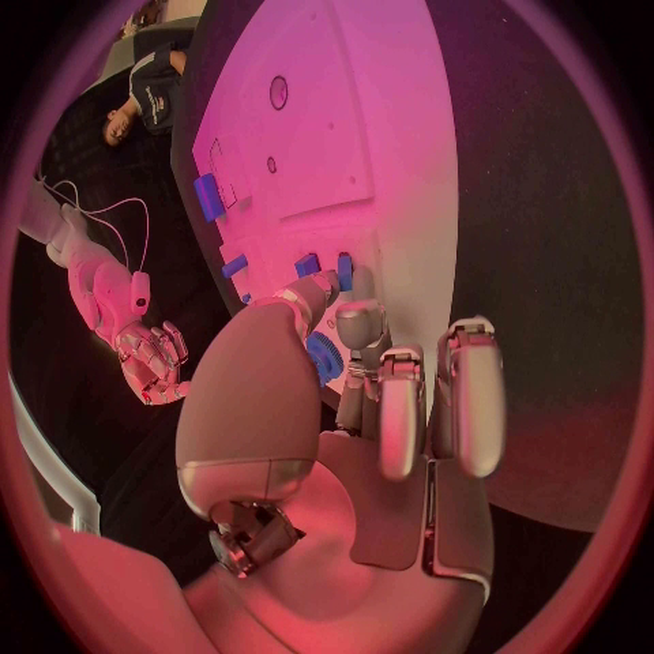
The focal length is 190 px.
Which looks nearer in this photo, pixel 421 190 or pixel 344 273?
pixel 421 190

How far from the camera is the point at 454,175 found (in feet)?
0.23

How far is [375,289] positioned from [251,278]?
0.755 ft

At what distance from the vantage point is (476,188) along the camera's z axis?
6.7 centimetres

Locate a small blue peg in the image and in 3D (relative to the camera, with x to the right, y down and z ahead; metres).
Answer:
(236,266), at (-0.136, -0.074, 0.247)

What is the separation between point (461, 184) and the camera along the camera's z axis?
0.07 meters

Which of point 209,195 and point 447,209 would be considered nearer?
point 447,209

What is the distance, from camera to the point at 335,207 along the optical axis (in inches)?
5.08

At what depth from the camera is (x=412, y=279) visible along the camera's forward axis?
0.12 metres

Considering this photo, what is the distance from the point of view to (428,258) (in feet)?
0.34

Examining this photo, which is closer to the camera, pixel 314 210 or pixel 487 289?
pixel 487 289

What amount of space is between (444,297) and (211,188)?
1.062ft

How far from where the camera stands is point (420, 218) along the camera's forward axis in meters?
0.10

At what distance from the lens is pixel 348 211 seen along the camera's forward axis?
0.409ft

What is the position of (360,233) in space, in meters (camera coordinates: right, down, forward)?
(0.021, -0.054, 0.123)

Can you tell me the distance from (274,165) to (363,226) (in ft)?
0.30

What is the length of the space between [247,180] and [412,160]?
17.5 cm

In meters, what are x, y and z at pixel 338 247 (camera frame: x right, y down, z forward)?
(0.007, -0.052, 0.140)
